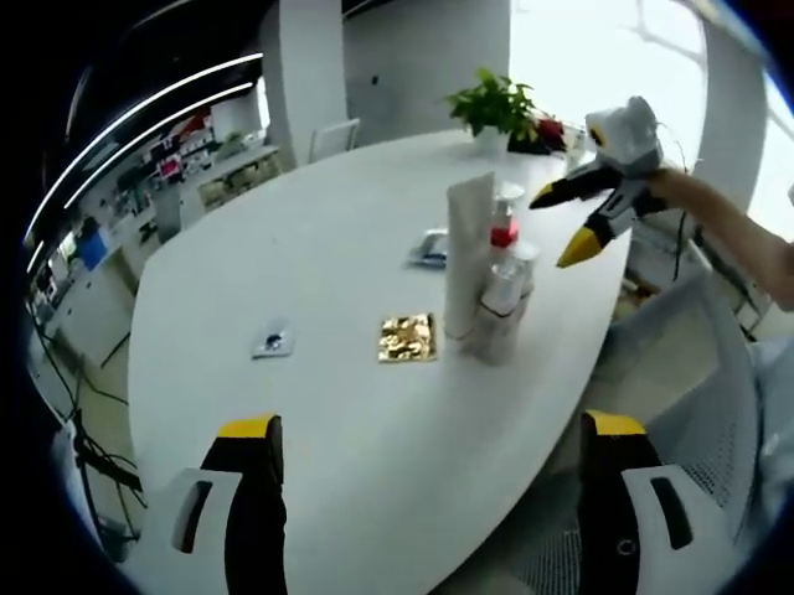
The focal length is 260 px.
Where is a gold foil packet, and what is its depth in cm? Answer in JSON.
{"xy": [406, 335], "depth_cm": 30.1}
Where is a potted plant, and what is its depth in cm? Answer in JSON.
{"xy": [494, 108], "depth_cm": 73.2}
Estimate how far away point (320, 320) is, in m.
0.321
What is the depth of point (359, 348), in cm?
29.0
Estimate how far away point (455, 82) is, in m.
1.766
